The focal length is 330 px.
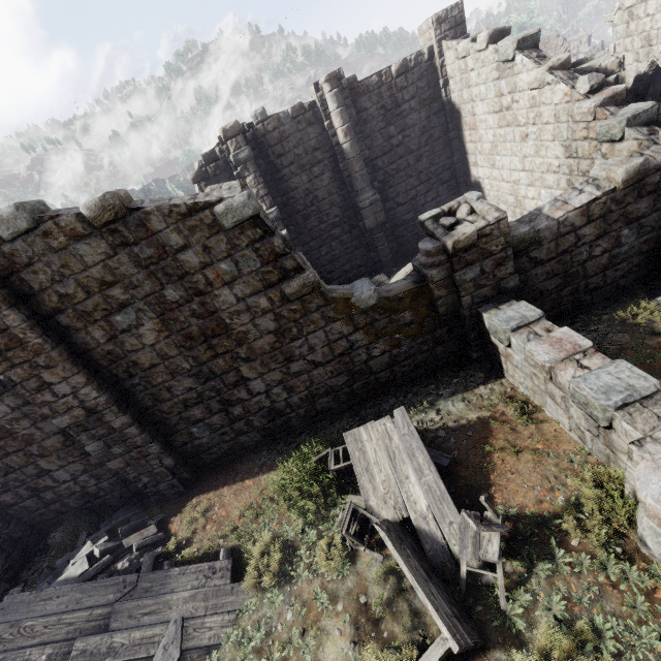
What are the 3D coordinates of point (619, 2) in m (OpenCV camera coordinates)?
(10.00, -11.36, 11.45)

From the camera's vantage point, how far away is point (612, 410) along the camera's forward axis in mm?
4527

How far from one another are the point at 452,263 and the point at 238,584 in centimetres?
747

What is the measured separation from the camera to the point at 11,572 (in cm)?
867

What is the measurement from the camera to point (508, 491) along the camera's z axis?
559 cm

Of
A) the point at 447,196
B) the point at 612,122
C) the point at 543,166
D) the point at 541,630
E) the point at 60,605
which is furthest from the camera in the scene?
the point at 447,196

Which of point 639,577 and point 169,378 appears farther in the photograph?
point 169,378

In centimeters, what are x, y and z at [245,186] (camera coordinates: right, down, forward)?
(-184, -311, 712)

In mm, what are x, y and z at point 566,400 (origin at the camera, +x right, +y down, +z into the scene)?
(3978, 1175, 5570)

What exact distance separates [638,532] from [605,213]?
6.44 meters

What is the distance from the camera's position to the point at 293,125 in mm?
13672

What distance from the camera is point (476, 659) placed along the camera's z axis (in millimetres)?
4121

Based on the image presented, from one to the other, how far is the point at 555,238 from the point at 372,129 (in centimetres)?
990

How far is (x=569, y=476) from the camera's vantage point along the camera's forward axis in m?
5.39

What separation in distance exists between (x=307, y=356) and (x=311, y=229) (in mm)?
9502

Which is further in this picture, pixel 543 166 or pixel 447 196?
pixel 447 196

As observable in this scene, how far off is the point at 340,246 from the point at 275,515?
1254 centimetres

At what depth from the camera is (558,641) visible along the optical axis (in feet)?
12.5

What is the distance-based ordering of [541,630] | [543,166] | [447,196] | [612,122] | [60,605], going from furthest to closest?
[447,196], [543,166], [612,122], [60,605], [541,630]

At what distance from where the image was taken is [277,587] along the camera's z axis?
5.78 m

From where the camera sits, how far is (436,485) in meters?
5.63

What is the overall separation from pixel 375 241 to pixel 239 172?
6.79m

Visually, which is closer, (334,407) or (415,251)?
(334,407)
